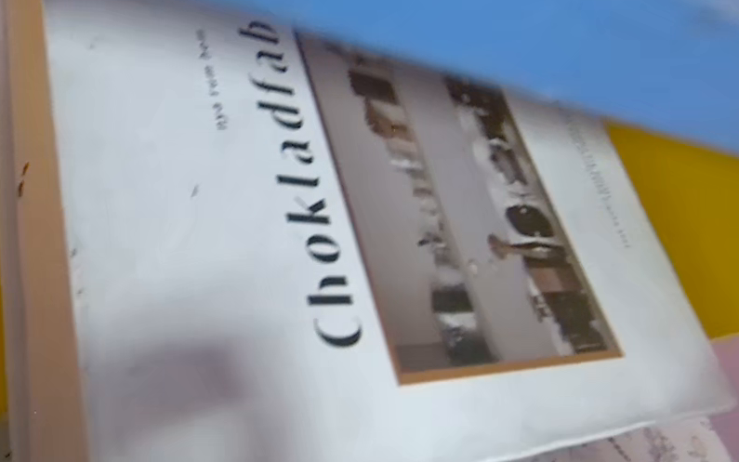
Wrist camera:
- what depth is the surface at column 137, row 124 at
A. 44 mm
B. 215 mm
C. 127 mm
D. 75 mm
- C
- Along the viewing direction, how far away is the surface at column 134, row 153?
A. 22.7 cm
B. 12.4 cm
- B
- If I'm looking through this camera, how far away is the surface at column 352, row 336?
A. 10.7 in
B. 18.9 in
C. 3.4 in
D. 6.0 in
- D
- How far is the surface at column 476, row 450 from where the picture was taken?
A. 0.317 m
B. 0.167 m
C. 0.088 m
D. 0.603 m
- B
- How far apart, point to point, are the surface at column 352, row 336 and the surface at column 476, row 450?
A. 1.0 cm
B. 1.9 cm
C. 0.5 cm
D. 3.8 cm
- D
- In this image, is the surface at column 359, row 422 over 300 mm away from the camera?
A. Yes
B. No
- B
